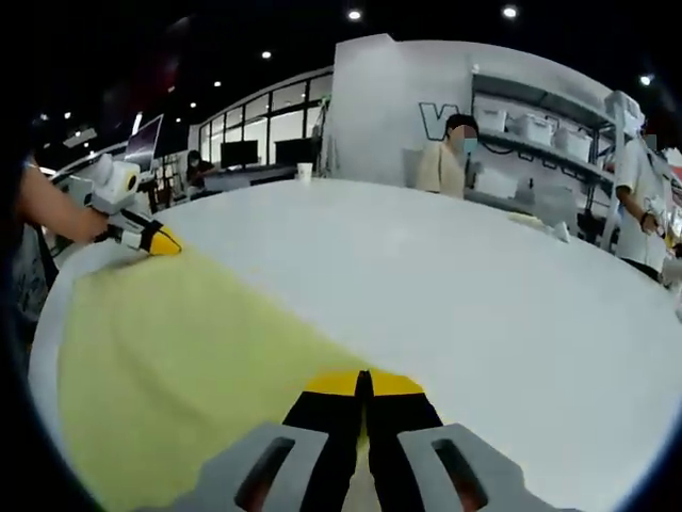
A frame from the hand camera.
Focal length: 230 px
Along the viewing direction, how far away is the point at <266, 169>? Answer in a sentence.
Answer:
It's 2.29 m away.
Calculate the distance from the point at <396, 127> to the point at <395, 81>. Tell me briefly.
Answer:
Somewhere around 0.62 m.
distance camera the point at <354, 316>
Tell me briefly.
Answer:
Approximately 0.18 m.
